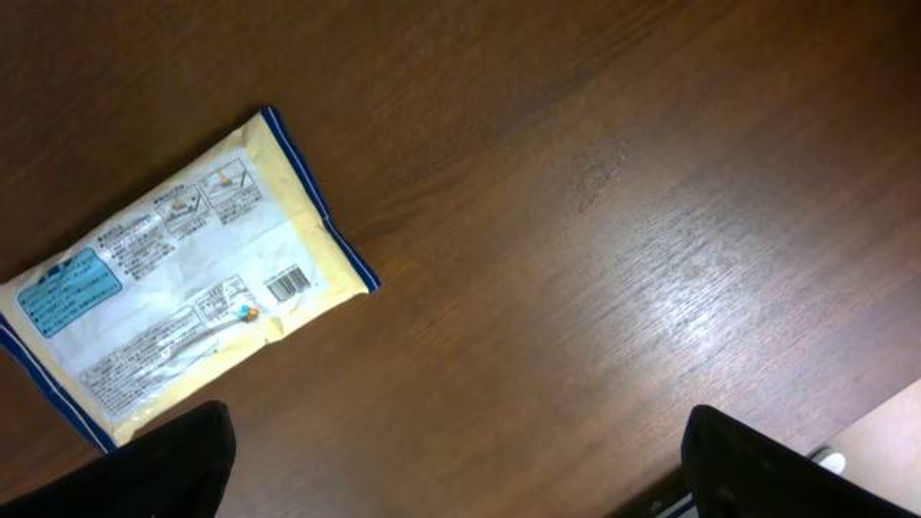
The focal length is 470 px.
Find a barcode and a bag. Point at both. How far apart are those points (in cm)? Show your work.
Barcode: pixel (292, 282), depth ≈ 30.9 cm
Bag: pixel (222, 261), depth ≈ 30.2 cm
Difference across the image ≈ 4.6 cm
Depth difference = 30.9 - 30.2 = 0.7 cm
Straight-line distance = sqrt(difference across the image^2 + depth difference^2) = sqrt(4.6^2 + 0.7^2) = 4.7 cm
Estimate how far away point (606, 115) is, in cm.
33.2
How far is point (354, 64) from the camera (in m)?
0.311
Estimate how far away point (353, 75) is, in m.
0.313
